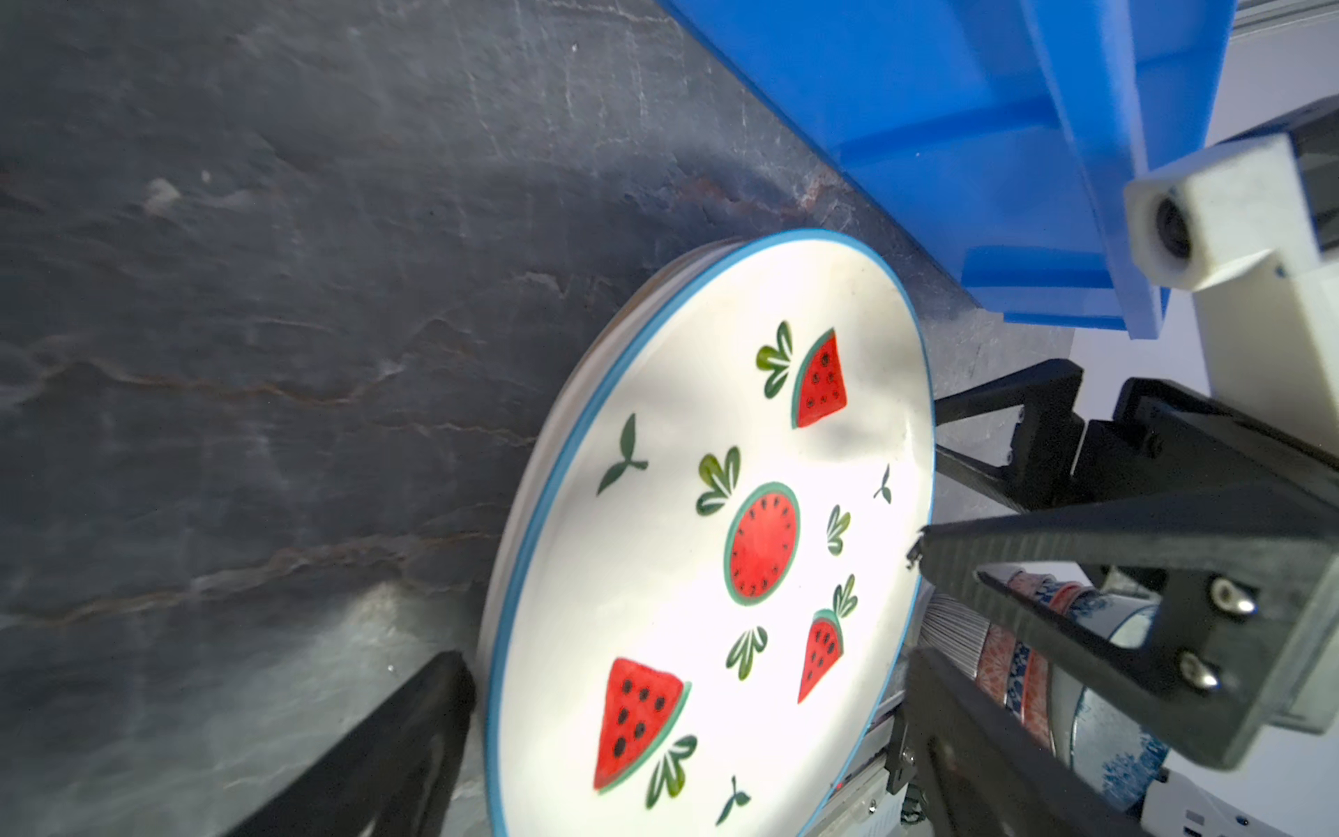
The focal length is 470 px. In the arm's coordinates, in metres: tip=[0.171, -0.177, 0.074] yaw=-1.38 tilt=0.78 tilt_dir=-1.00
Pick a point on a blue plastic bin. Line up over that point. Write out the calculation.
Blue plastic bin: pixel (992, 114)
Where the gripper would land: (592, 615)
Error right in the image: about 0.119 m
Error up in the image: about 0.122 m
Image right, in the arm's axes = (cos(yaw), sin(yaw)) = (cos(-1.38), sin(-1.38)) = (0.190, -0.982)
Image up, in the arm's axes = (-sin(yaw), cos(yaw)) = (0.982, 0.190)
Move = error right * image right + error up * image up = 0.119 * (0.190, -0.982) + 0.122 * (0.982, 0.190) = (0.142, -0.094) m
Target = tip + move = (0.171, -0.177) + (0.142, -0.094) = (0.313, -0.271) m
Distance to move = sqrt(0.142^2 + (-0.094)^2) = 0.170 m
Lined up before the move (within 0.02 m)? 0.170 >= 0.02, so no
